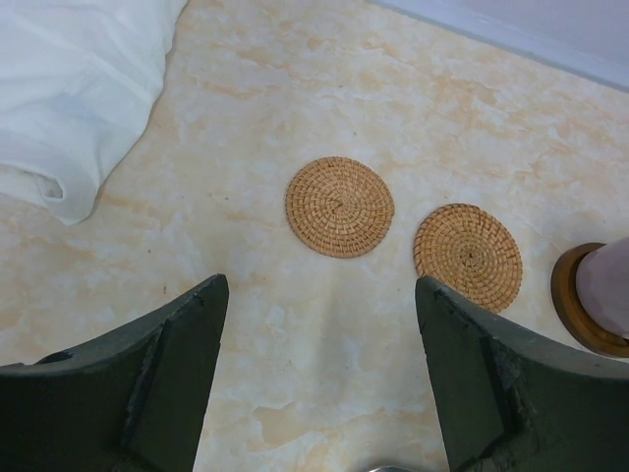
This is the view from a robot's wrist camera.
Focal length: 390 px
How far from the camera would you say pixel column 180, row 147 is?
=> 344 mm
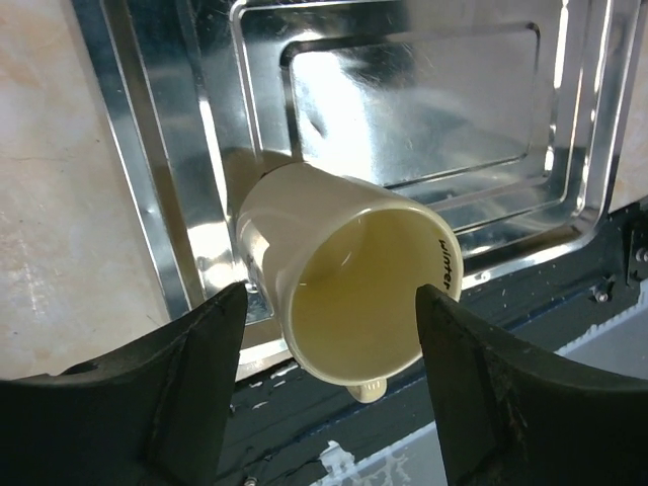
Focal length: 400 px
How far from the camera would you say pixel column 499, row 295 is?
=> 321 mm
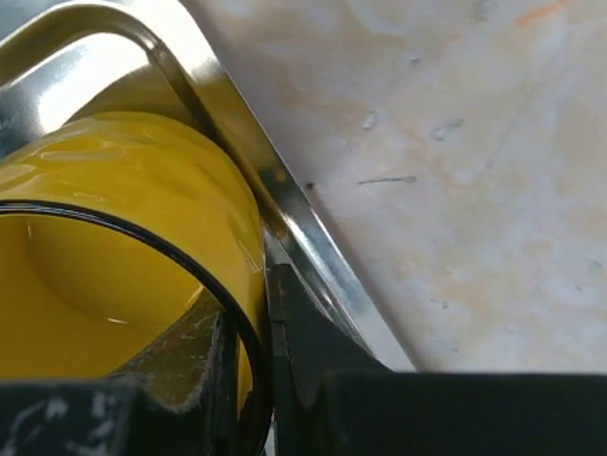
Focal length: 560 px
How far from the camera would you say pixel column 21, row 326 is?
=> 151 mm
